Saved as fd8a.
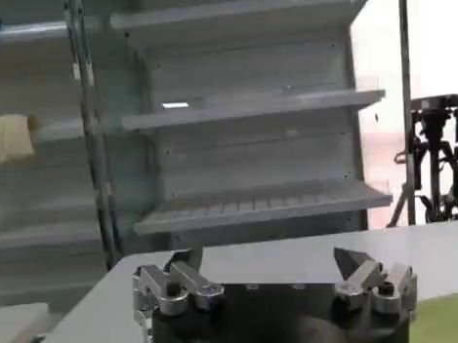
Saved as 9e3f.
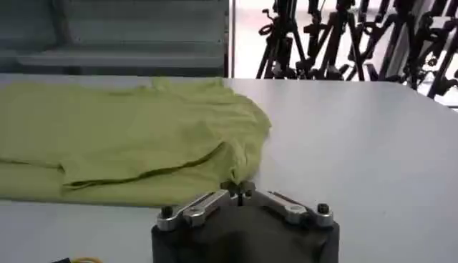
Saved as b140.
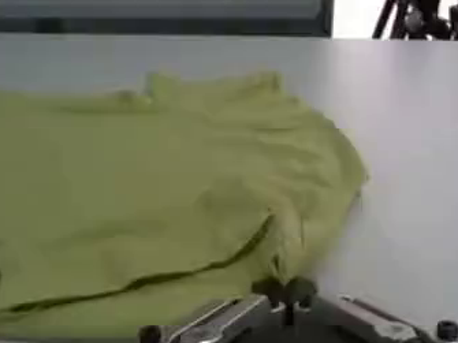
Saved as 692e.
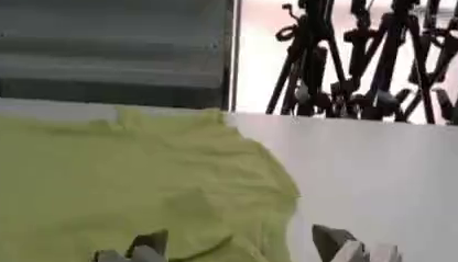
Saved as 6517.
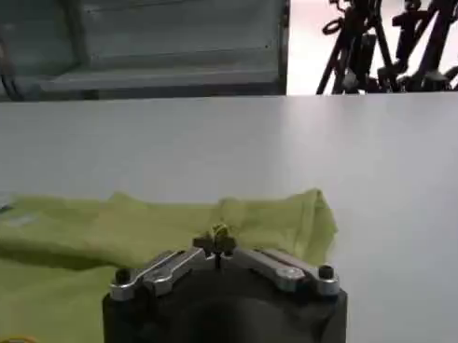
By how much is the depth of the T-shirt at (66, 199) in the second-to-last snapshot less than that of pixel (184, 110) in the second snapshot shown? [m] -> 0.07 m
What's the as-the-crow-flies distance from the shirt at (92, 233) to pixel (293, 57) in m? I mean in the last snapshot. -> 1.25 m
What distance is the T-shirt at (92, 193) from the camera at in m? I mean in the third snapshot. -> 0.36 m
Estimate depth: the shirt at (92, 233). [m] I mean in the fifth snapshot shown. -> 0.26 m
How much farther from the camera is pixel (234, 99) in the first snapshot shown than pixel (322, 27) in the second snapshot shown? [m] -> 0.43 m
